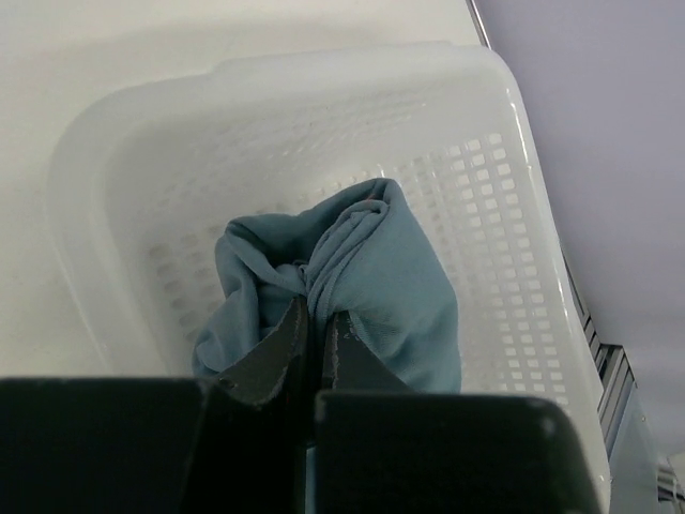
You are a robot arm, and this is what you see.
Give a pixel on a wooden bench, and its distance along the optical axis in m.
I don't see a wooden bench.
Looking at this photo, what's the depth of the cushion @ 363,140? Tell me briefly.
There isn't a cushion in this view.
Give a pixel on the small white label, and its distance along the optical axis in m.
I don't see any small white label in this image.
